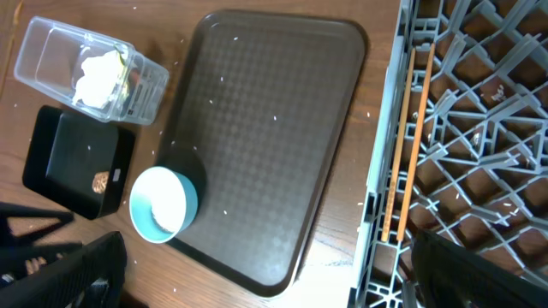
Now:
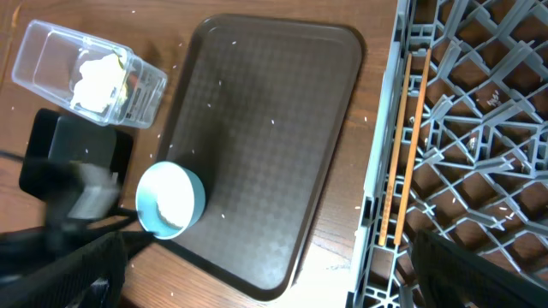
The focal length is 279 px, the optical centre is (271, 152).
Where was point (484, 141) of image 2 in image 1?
[488, 136]
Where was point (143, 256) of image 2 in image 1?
[146, 252]
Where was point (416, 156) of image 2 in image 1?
[419, 151]
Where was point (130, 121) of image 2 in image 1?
[132, 117]
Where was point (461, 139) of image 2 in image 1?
[465, 135]
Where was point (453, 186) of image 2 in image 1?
[457, 181]
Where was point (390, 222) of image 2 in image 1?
[392, 218]
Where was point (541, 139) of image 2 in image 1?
[546, 135]
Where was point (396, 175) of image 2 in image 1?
[399, 171]
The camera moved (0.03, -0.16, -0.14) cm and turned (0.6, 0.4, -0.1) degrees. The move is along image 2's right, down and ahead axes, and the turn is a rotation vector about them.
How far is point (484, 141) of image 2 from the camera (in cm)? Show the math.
Match in image 1: (488, 136)
Lens distortion: small
With the camera's turn undone = (488, 136) rotated by (-0.6, -0.4, 0.1) degrees = (485, 139)
Shift in y = 139 - 141 = -2 px, too small to triangulate
Depth by eye ≈ 31.2 cm
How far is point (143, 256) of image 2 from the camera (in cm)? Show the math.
Match in image 1: (146, 252)
Lens distortion: small
With the camera's turn undone = (146, 252) rotated by (-0.6, -0.4, 0.1) degrees = (143, 255)
Shift in y = 255 - 256 = -1 px, too small to triangulate
Depth by eye ≈ 50.0 cm
